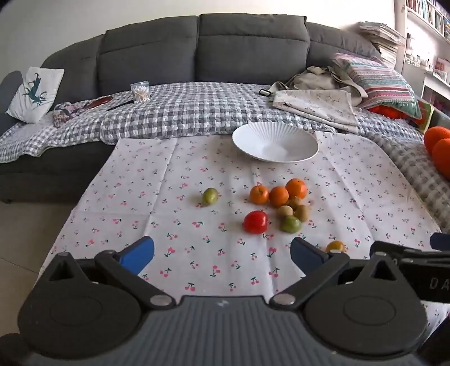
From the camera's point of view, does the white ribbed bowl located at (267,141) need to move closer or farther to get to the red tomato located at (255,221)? closer
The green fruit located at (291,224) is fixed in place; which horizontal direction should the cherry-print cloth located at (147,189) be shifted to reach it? right
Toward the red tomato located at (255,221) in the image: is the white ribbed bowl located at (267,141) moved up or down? down
